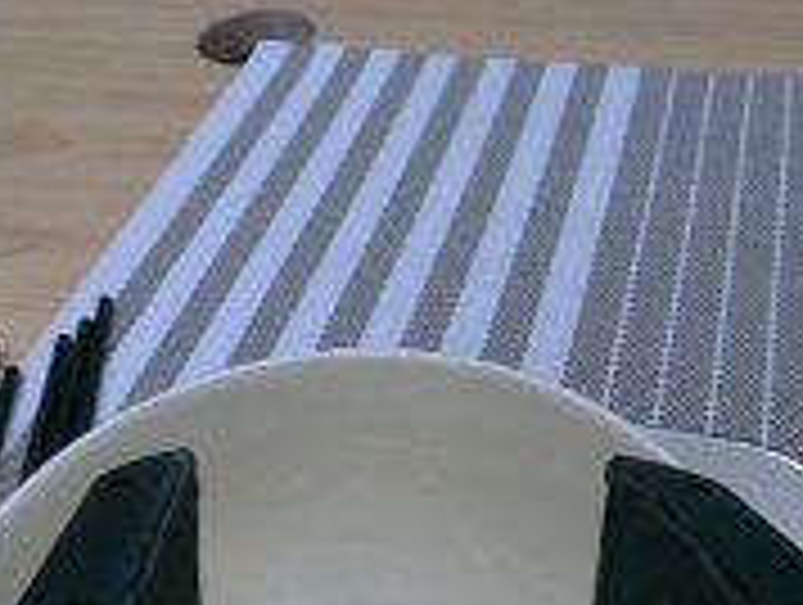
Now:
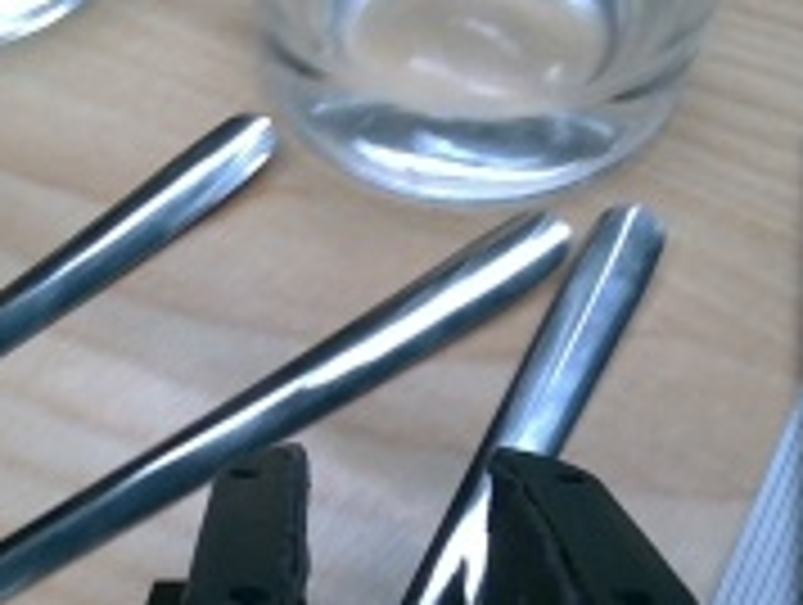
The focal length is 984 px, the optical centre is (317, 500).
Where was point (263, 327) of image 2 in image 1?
out of view
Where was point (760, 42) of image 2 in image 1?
out of view
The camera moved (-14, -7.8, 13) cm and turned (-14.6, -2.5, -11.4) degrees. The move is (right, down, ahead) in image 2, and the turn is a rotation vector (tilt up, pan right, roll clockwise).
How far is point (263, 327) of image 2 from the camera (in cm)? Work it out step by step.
Same point in image 1: out of view, so can't triangulate
Depth ≈ 13.2 cm
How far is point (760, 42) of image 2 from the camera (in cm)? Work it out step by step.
Same point in image 1: out of view, so can't triangulate
Depth ≈ 15.2 cm
